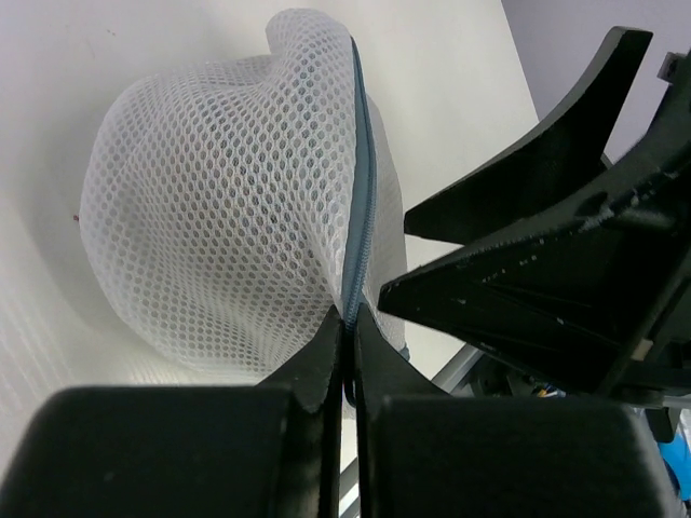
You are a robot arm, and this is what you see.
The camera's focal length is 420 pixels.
Operator: which of the laundry bag at pixel (238, 216) and the point at (393, 358) does the camera see from farther away
Robot: the laundry bag at pixel (238, 216)
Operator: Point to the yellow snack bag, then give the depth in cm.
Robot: I don't see a yellow snack bag.
